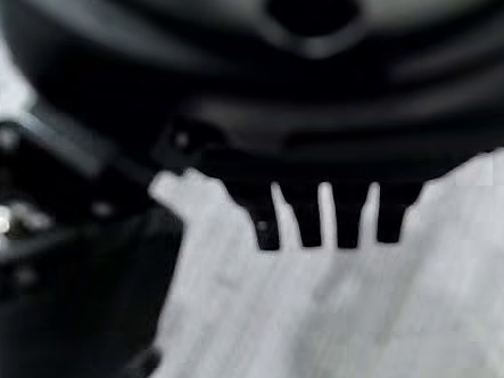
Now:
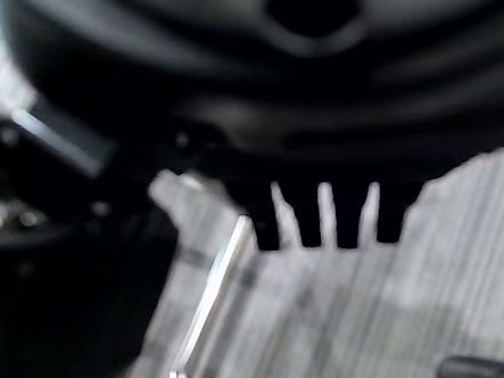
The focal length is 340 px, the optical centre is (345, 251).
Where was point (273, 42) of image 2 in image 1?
on the gripper
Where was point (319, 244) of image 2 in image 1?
on the gripper
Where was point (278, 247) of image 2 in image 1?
on the gripper
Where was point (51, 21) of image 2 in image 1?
on the gripper
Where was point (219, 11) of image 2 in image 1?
on the gripper
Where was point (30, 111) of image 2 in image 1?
on the gripper
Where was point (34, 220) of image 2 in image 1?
on the gripper
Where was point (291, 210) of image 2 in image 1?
on the gripper
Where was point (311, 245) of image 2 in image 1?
on the gripper
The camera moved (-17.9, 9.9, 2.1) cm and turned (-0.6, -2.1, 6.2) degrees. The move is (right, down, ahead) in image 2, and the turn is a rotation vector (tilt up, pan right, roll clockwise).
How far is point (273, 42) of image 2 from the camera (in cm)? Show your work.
In image 1: it moves with the camera, so can't triangulate
Estimated depth: about 4.6 cm
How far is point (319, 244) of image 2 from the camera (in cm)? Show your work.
In image 1: it moves with the camera, so can't triangulate
Estimated depth: about 14.0 cm
